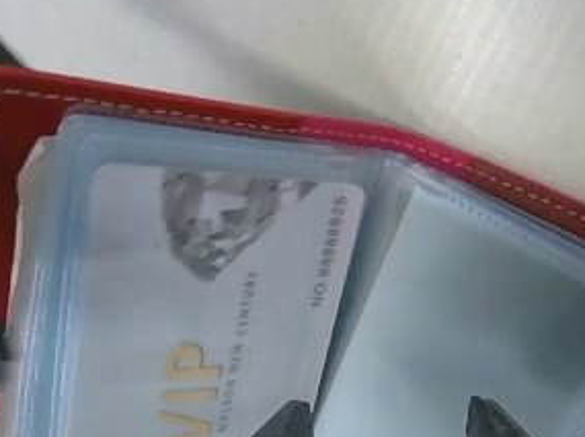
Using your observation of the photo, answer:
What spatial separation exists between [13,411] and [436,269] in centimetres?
8.7

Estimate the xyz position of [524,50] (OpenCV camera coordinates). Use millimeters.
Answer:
(47, -34, 164)

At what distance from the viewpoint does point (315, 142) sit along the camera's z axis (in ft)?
0.53

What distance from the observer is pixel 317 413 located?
0.19 m

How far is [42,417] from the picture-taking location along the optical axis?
0.492ft

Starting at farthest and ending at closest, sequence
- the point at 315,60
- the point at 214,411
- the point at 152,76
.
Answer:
the point at 152,76 > the point at 315,60 > the point at 214,411

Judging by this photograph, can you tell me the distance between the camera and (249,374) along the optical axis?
170 mm

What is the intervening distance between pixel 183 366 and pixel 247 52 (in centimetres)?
8.2

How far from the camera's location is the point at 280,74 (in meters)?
0.20

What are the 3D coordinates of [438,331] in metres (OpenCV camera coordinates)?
(0.031, 0.024, 0.168)

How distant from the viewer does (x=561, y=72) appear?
0.523 feet

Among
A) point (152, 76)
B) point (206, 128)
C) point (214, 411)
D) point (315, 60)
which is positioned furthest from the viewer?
point (152, 76)

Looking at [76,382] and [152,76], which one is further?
[152,76]

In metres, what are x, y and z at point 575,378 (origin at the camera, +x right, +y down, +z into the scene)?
(0.056, 0.032, 0.152)

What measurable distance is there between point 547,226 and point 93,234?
8.6 cm

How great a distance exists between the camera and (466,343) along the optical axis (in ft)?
0.54

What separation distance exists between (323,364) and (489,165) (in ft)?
0.19

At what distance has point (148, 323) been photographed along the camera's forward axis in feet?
0.50

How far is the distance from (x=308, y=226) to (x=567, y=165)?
5.4cm

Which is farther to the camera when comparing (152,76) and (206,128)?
(152,76)

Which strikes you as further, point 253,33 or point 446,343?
point 253,33

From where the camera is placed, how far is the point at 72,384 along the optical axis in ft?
0.49

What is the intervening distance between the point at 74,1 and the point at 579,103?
0.14 metres
